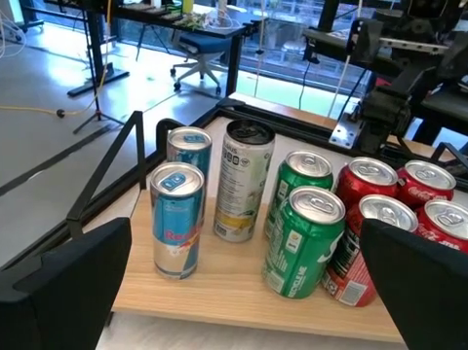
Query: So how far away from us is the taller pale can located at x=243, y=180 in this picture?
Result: ~35.4 centimeters
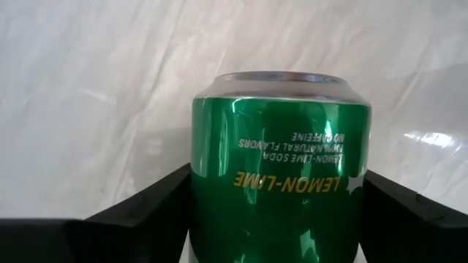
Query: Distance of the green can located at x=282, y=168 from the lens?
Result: ~6.7 centimeters
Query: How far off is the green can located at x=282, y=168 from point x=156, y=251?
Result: ~4.3 centimeters
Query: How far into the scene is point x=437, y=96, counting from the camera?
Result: ~13.1 centimeters
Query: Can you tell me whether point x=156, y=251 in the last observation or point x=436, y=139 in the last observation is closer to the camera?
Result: point x=156, y=251 in the last observation
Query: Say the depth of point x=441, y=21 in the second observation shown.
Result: ~12.7 centimeters
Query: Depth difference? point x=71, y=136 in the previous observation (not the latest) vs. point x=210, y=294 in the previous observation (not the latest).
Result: ~187.1 centimeters
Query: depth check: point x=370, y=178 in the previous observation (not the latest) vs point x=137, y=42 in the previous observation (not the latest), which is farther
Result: point x=137, y=42 in the previous observation (not the latest)
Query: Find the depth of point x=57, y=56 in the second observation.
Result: ~11.4 centimeters
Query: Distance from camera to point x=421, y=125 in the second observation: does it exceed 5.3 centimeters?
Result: yes
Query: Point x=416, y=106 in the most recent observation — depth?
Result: ~13.1 centimeters
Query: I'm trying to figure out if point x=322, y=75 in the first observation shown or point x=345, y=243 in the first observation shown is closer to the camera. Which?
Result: point x=345, y=243 in the first observation shown
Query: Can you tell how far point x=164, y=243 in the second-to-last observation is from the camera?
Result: ~32.2 centimeters
